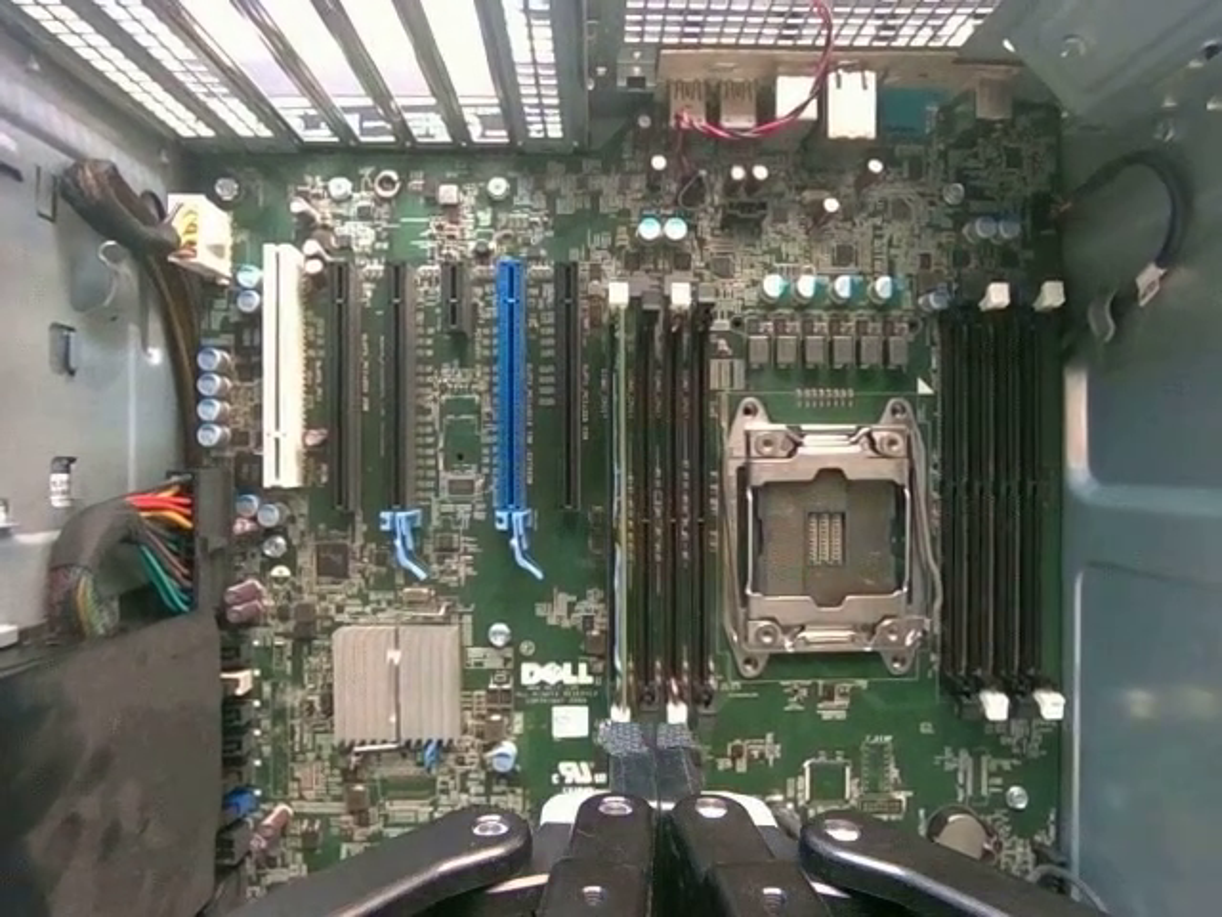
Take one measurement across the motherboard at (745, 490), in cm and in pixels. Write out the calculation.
True size ≈ 30.2 cm
Edge pixels: (237, 503), (1046, 483)
Apparent size = √((1046 − 237)² + (503 − 483)²) = 809 px
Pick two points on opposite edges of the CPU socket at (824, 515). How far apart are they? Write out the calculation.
True size ≈ 8.5 cm
Edge pixels: (824, 425), (824, 652)
Apparent size = 652 − 425 = 227 px
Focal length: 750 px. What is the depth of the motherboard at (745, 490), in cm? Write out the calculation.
Distance = focal length × true size / apparent size = 750 × 30.2 / 809 = 28.0 cm
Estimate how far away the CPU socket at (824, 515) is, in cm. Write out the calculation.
Distance = focal length × true size / apparent size = 750 × 8.5 / 227 = 28.1 cm
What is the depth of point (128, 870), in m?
0.207
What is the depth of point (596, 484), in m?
0.283
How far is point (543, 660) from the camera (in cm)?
28.3
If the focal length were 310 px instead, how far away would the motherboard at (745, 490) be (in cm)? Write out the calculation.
Distance = focal length × true size / apparent size = 310 × 30.2 / 809 = 11.6 cm
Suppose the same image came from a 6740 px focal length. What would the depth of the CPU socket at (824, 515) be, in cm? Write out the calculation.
Distance = focal length × true size / apparent size = 6740 × 8.5 / 227 = 252.4 cm
